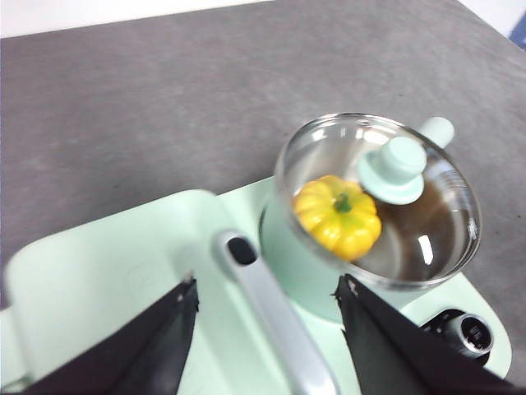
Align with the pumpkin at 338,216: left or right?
Right
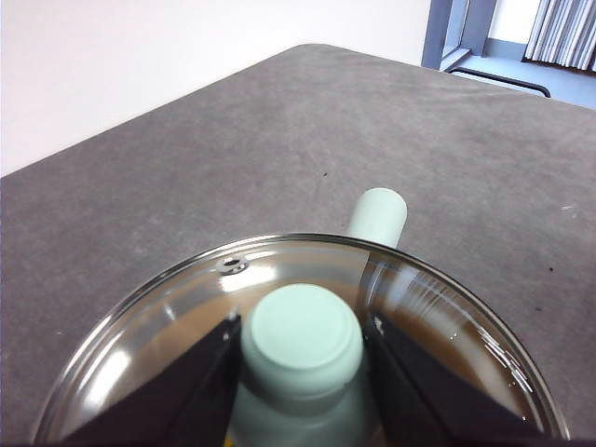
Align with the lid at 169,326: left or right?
Left
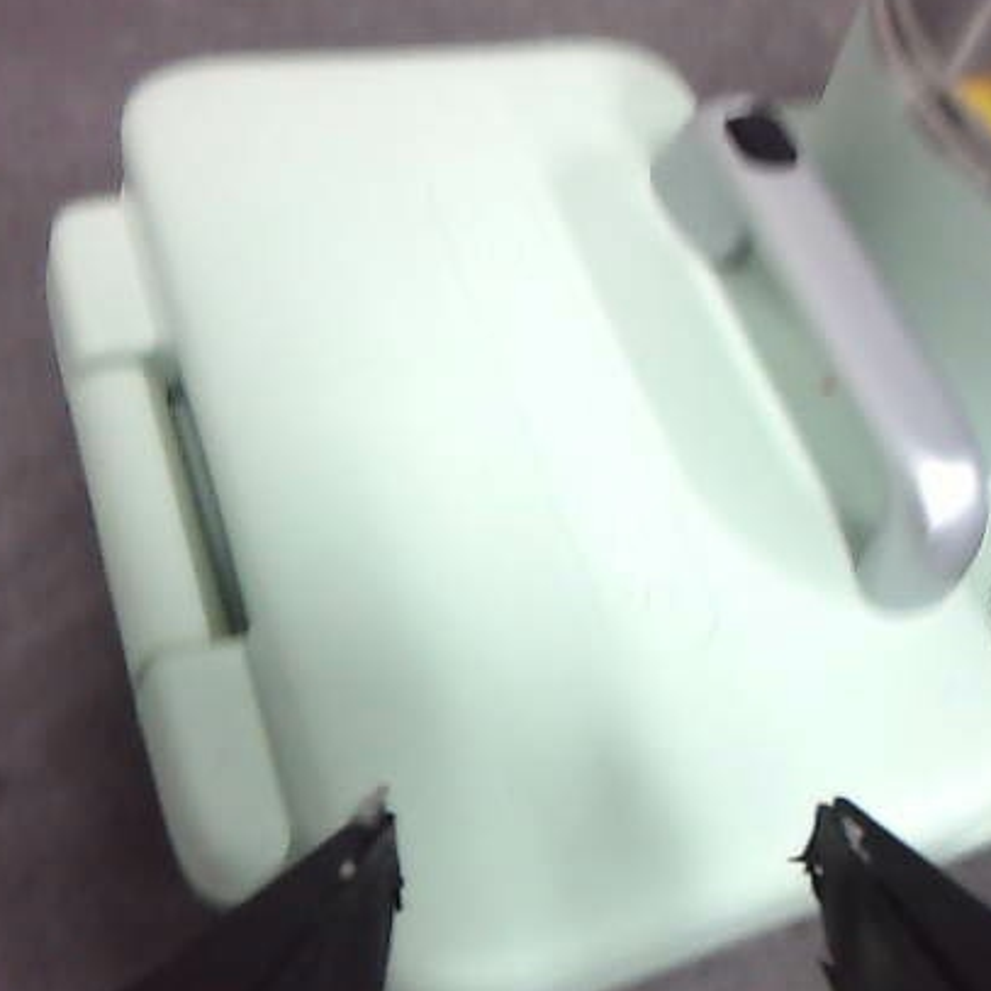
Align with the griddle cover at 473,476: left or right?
Left
